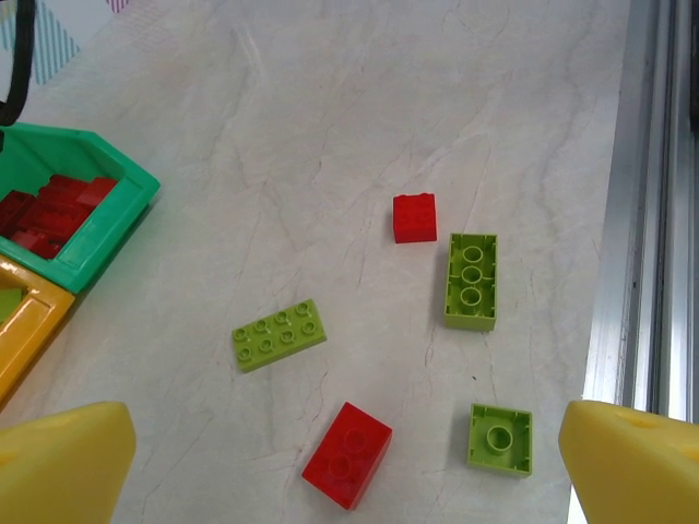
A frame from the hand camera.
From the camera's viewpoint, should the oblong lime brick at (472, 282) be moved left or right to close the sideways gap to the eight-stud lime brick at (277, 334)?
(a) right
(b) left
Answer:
b
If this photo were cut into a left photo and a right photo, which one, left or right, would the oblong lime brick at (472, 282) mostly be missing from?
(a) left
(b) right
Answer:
a
